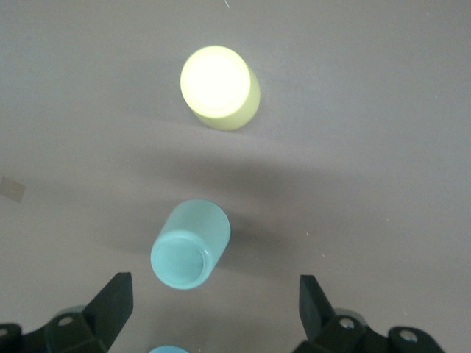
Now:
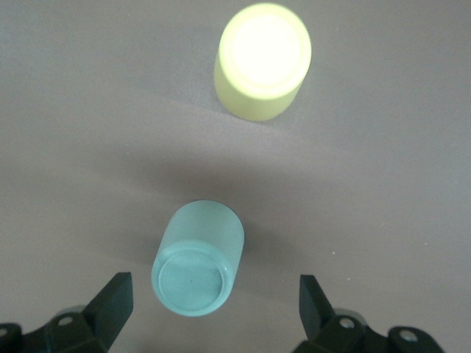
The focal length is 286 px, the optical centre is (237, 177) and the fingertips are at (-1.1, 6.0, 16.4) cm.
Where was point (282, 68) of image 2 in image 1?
[229, 92]
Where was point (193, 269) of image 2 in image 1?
[180, 253]
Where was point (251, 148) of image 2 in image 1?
[227, 153]
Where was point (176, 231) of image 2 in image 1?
[169, 224]
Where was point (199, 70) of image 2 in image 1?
[177, 94]
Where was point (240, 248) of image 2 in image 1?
[225, 237]
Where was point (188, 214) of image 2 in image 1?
[180, 210]
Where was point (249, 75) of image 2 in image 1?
[204, 101]
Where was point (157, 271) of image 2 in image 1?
[154, 255]
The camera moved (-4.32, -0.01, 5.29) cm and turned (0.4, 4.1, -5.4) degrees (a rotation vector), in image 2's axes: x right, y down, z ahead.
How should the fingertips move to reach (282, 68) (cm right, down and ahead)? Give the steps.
Match in image 1: (229, 92)
Lens distortion: small
Without the rotation = (229, 92) rotated by (-0.4, -4.1, 5.4) degrees = (216, 93)
Parallax in x = 216 - 282 = -66 px
Pixels from centre = 216 - 237 = -21 px
Depth = (focal length · move right - pixels from centre · move ahead) / parallax = (286 · (-4.32) - (-21) · 5.29) / (-66) = (-1235.52 - (-111.09)) / (-66) = -1124.43 / (-66) = 17.0 cm
Right of the camera = (x - centre x) · depth / focal length = (282 - 237) · 17.0 / 286 = 2.7 cm
Down from the camera = (y - centre y) · depth / focal length = (68 - 177) · 17.0 / 286 = -6.5 cm
Offset = (right, down, depth) - fingertips = (2.7, -6.5, 17.0) - (-1.1, 6.0, 16.4) = (3.8, -12.5, 0.6) cm
Would the fingertips close on that exact spot? no
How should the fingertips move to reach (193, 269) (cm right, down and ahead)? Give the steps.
Match in image 1: (180, 253)
Lens distortion: small
Without the rotation = (180, 253) rotated by (-0.4, -4.1, 5.4) degrees = (151, 250)
Parallax in x = 151 - 193 = -42 px
Pixels from centre = 151 - 237 = -86 px
Depth = (focal length · move right - pixels from centre · move ahead) / parallax = (286 · (-4.32) - (-86) · 5.29) / (-42) = (-1235.52 - (-454.94)) / (-42) = -780.58 / (-42) = 18.6 cm
Right of the camera = (x - centre x) · depth / focal length = (193 - 237) · 18.6 / 286 = -2.9 cm
Down from the camera = (y - centre y) · depth / focal length = (269 - 177) · 18.6 / 286 = 6.0 cm
Offset = (right, down, depth) - fingertips = (-2.9, 6.0, 18.6) - (-1.1, 6.0, 16.4) = (-1.8, 0.0, 2.2) cm
Would the fingertips close on that exact spot? no
